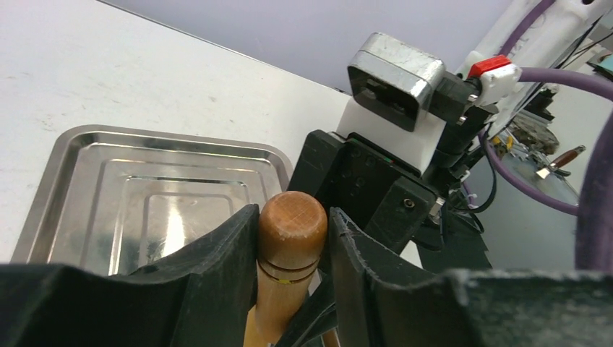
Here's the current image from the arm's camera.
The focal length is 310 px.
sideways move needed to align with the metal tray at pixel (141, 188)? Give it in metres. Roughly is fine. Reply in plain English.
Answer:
The sideways correction needed to align the end effector with the metal tray at pixel (141, 188) is 0.17 metres to the left.
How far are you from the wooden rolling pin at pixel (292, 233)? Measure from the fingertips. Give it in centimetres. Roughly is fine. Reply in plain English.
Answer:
The wooden rolling pin at pixel (292, 233) lies roughly 4 centimetres from the fingertips.
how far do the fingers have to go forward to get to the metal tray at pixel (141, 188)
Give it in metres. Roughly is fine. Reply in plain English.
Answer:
The along-axis distance from the fingertips to the metal tray at pixel (141, 188) works out to 0.11 metres.
